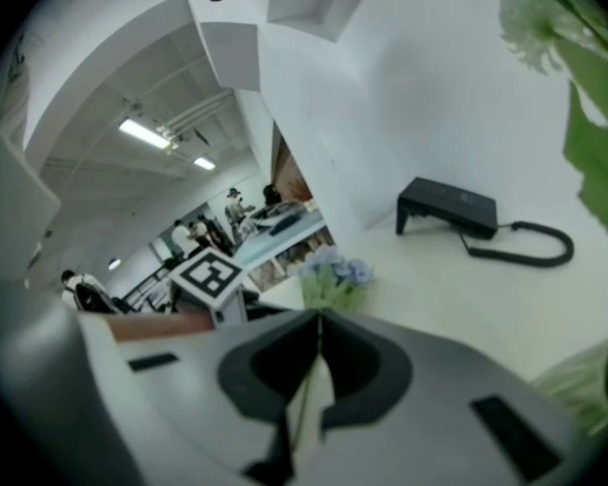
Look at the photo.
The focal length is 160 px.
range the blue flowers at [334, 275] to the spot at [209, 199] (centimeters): 580.4
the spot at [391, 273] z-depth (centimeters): 25.6
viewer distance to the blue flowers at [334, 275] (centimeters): 23.0
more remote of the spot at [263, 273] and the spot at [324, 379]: spot at [263, 273]
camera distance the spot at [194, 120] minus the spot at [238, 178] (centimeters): -279.7
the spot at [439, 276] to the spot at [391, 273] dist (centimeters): 8.1
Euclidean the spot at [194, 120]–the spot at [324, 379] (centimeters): 354.5
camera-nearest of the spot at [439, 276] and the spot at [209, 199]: spot at [439, 276]
